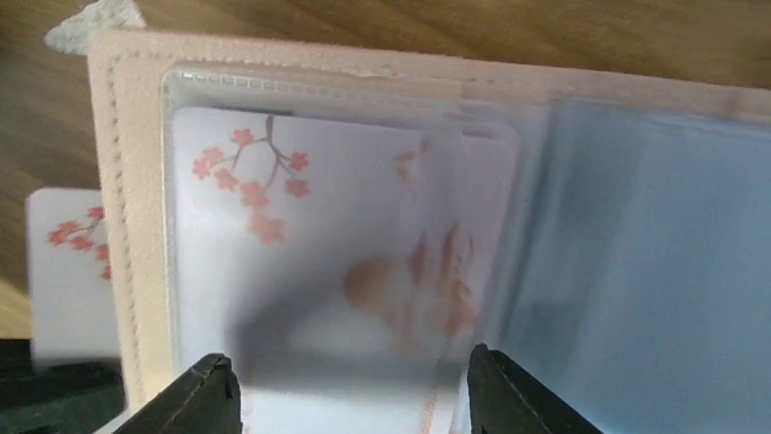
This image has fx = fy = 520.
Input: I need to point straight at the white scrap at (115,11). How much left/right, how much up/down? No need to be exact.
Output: 6 centimeters to the left, 6 centimeters up.
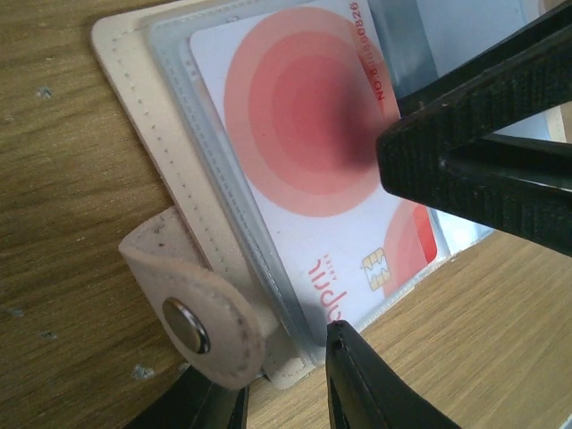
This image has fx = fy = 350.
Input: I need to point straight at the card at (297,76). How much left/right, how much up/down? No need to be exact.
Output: 0 centimeters to the right, 7 centimeters up.
